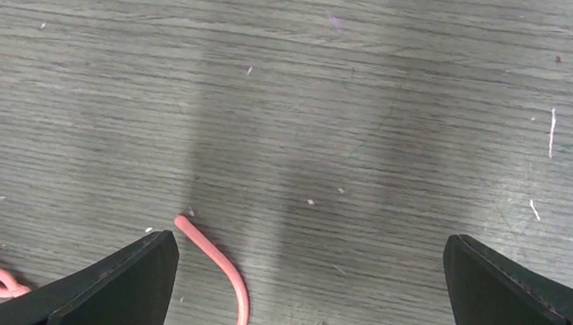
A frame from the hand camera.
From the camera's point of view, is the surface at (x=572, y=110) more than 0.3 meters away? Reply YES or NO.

NO

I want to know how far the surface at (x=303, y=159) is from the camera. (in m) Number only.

0.177

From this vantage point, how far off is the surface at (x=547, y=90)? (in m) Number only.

0.160

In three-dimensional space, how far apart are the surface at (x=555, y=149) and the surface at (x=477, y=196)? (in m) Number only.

0.030

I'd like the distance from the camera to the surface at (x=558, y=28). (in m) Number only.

0.158

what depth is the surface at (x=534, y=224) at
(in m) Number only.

0.164

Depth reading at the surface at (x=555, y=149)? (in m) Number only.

0.161

